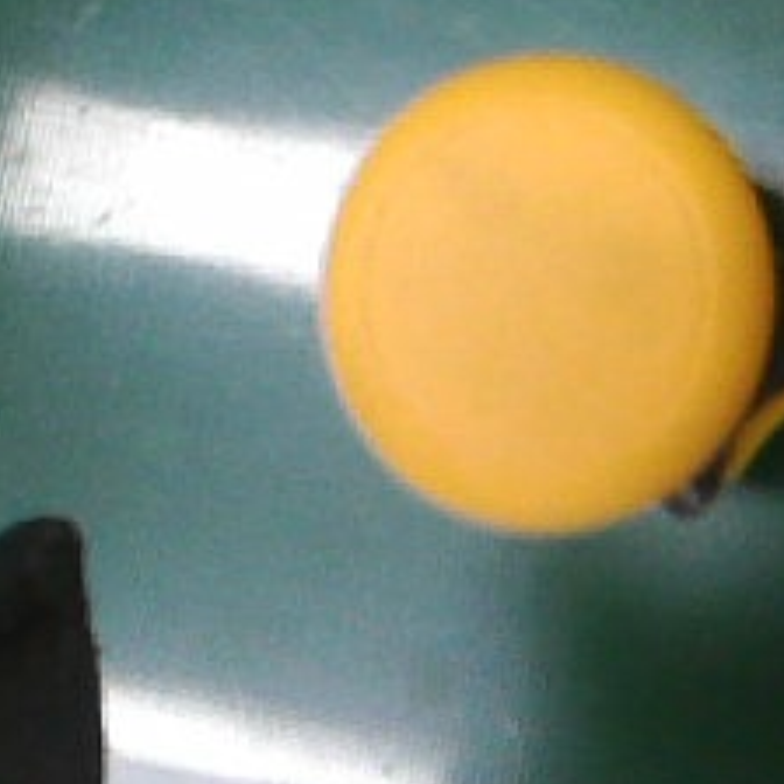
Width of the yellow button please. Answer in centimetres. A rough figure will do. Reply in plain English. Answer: roughly 3cm
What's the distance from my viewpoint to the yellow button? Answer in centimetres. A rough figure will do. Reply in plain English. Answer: 12cm.
